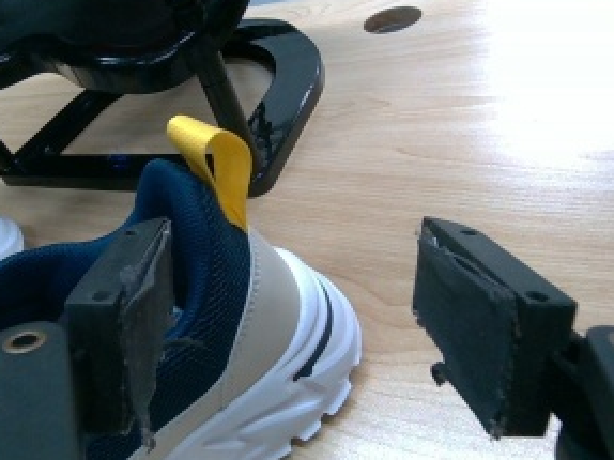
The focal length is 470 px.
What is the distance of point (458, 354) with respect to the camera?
0.090 metres

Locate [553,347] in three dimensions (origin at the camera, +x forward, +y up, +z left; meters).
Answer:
(0.076, -0.018, -0.037)

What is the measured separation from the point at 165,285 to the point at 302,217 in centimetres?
17.9

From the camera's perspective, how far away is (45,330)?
6.6cm

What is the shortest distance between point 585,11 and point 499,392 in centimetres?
36.0

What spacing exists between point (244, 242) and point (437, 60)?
26.3cm

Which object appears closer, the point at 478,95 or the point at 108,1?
the point at 108,1

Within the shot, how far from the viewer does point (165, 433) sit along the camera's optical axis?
141 mm

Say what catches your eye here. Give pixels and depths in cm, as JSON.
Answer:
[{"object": "table", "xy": [572, 65], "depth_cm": 30.6}]

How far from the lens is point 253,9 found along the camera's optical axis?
528 millimetres

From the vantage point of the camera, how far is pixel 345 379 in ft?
0.593

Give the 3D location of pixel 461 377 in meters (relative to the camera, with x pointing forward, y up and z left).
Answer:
(0.090, -0.027, -0.028)

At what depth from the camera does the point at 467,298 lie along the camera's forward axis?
8.6cm

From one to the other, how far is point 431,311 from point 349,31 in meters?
0.374

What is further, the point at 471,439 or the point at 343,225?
the point at 343,225

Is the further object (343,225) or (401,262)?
(343,225)

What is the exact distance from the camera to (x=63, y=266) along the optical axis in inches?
6.17

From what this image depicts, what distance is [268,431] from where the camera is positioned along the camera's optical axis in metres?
0.165
